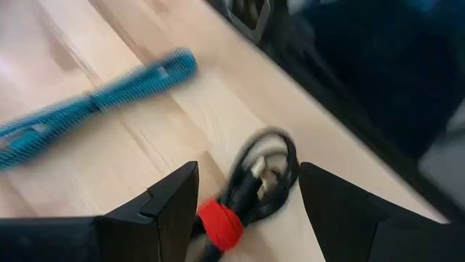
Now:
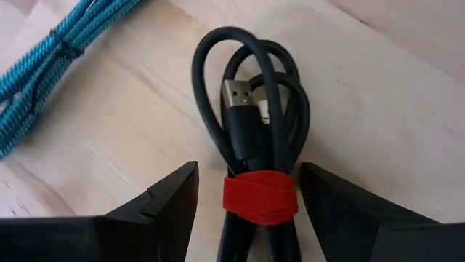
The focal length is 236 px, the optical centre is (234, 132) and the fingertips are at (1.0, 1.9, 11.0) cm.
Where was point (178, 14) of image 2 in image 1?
[174, 108]
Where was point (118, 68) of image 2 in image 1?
[122, 128]
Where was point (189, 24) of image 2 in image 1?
[182, 116]
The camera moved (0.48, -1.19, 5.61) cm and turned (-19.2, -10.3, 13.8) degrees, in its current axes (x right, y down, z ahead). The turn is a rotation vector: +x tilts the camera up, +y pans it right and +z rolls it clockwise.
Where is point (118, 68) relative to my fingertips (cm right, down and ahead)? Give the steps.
In image 1: (122, 128)
Lens distortion: small
Without the rotation = (122, 128) rotated by (19.2, 10.3, -13.8) degrees = (159, 71)
Parallax in x = 159 − 118 = 41 px
Pixels from centre = 159 − 234 = -75 px
Depth = (focal length × move right − pixels from centre × move ahead) / parallax = (236 × 0.48 − (-75) × 5.61) / 41 = (113.28 − (-420.75)) / 41 = 534.03 / 41 = 13.0 cm
Right of the camera = (x − centre x) × depth / focal length = (118 − 234) × 13.0 / 236 = -6.4 cm
Down from the camera = (y − centre y) × depth / focal length = (68 − 132) × 13.0 / 236 = -3.5 cm
From the fingertips = (right, down, depth) − fingertips = (-6.4, -3.5, 13.0) − (1.0, 1.9, 11.0) = (-7.4, -5.4, 2.0) cm
Between the fingers? no
